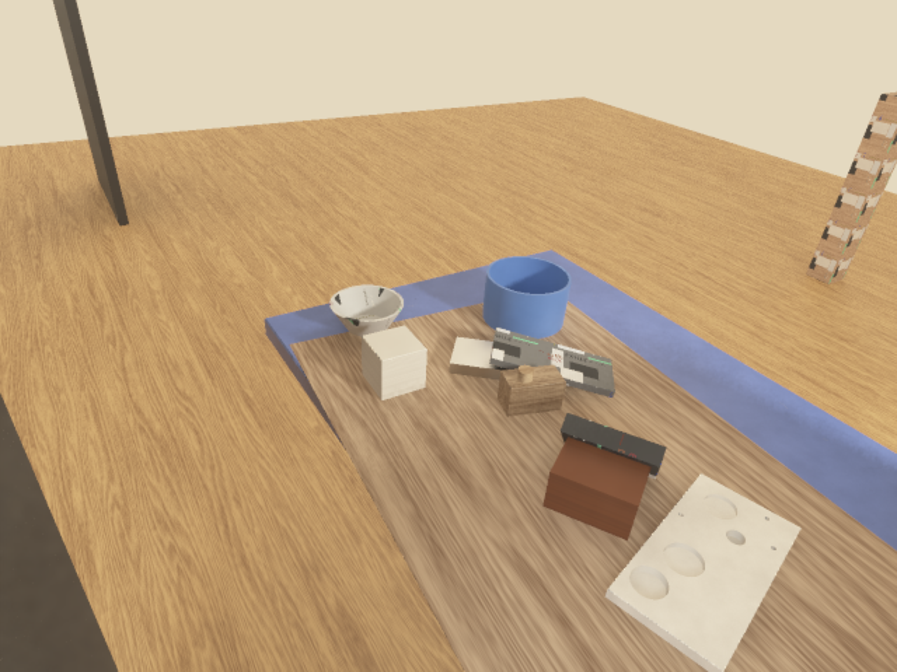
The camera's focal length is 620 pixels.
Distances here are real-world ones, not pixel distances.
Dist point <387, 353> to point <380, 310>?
Approx. 17.8 centimeters
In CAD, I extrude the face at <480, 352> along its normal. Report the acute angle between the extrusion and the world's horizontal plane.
Approx. 90°
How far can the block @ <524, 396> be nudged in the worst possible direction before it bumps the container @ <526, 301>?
Approx. 11.4 centimeters
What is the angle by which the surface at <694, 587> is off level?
Approx. 0°
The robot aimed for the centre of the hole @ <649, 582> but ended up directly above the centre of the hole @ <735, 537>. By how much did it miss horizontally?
Approx. 10.5 centimeters
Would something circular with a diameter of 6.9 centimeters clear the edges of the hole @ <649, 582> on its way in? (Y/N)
N
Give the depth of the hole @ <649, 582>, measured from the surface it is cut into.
Approx. 0.8 centimeters
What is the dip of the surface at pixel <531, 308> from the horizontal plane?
Approx. 90°
